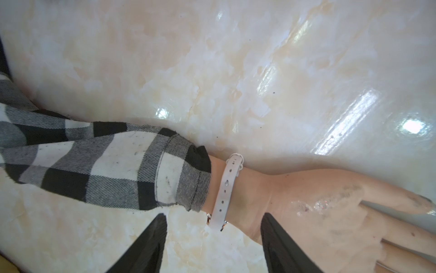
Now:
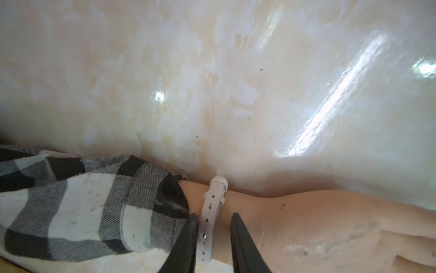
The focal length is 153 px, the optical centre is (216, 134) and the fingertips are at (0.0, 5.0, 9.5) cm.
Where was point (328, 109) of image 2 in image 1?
[320, 128]
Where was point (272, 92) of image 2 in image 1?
[280, 110]
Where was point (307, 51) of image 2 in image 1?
[307, 85]
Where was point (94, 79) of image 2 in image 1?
[144, 82]
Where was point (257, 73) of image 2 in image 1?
[270, 95]
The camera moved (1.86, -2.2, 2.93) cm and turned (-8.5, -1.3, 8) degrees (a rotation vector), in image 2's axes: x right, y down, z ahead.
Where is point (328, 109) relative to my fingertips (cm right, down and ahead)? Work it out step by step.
Same point in image 1: (320, 128)
Lens distortion: small
Without the rotation = (320, 128) rotated by (8.5, 1.3, -8) degrees = (324, 89)
Disparity in y = 89 - 109 = -20 px
Pixels from centre = 89 - 134 = -45 px
Depth = (focal length * move down - pixels from centre * move ahead) / disparity = (153 * (-2.2) - (-45) * 2.93) / (-20) = (-336.6 - (-131.85)) / (-20) = -204.75 / (-20) = 10.2 cm
Right of the camera = (x - centre x) * depth / focal length = (328 - 216) * 10.2 / 153 = 7.5 cm
Down from the camera = (y - centre y) * depth / focal length = (109 - 134) * 10.2 / 153 = -1.7 cm
From the fingertips = (right, down, depth) - fingertips = (7.5, -1.7, 10.2) - (0.0, 5.0, 9.5) = (7.5, -6.7, 0.7) cm
Would closing now pinch that exact spot? no
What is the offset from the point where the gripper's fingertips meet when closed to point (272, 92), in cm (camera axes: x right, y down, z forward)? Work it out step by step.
Same point in image 1: (280, 110)
Lens distortion: small
Without the rotation = (280, 110) rotated by (8.5, 1.3, -8) degrees = (281, 76)
Disparity in y = 76 - 92 = -16 px
Pixels from centre = 76 - 134 = -58 px
Depth = (focal length * move down - pixels from centre * move ahead) / disparity = (153 * (-2.2) - (-58) * 2.93) / (-16) = (-336.6 - (-169.94)) / (-16) = -166.66 / (-16) = 10.4 cm
Right of the camera: about 3.8 cm
Down from the camera: about -2.7 cm
From the fingertips = (right, down, depth) - fingertips = (3.8, -2.7, 10.4) - (0.0, 5.0, 9.5) = (3.8, -7.7, 0.9) cm
Would closing now pinch that exact spot? no
